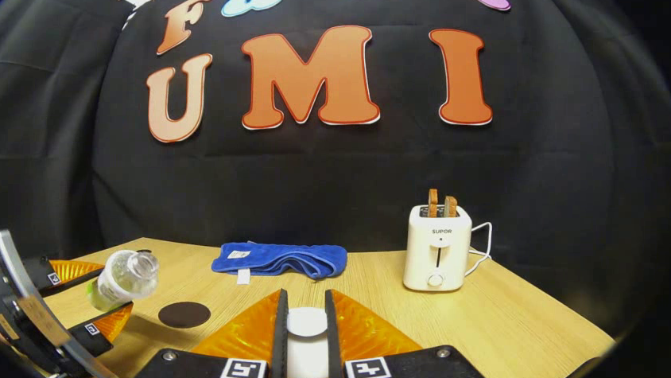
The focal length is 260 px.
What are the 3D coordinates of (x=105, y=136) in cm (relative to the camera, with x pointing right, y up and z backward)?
(-93.4, 23.9, -69.7)

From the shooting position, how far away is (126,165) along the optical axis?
0.69 meters

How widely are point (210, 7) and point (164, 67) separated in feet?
1.05

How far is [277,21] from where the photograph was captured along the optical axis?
0.59 meters

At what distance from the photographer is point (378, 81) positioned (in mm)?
565

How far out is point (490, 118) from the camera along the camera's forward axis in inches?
20.33

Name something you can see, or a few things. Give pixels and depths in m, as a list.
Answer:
- lid (307, 323): 0.116 m

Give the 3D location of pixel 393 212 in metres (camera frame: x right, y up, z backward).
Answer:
(0.146, -0.068, -0.626)

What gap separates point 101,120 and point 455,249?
4.320 feet

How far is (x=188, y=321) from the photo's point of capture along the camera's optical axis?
12.59 inches

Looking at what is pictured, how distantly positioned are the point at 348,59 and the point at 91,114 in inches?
43.06

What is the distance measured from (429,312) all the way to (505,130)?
1.626ft

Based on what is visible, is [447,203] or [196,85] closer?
[447,203]

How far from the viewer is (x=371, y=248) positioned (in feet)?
2.18

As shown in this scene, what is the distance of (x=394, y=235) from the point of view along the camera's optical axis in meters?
0.64

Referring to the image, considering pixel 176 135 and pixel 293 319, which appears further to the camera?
pixel 176 135

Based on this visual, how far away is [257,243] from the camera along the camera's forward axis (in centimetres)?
69.0

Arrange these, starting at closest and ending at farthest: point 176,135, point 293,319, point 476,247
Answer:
point 293,319 → point 476,247 → point 176,135
